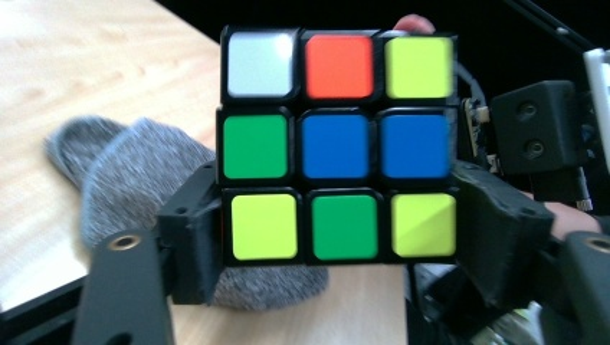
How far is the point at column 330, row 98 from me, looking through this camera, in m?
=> About 0.077 m.
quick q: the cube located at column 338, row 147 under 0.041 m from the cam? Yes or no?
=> No.
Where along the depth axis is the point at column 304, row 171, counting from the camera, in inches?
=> Looks like 3.1 in.
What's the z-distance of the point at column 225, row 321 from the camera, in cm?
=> Roughly 18.6 cm.
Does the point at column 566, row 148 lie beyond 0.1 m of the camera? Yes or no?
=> Yes.
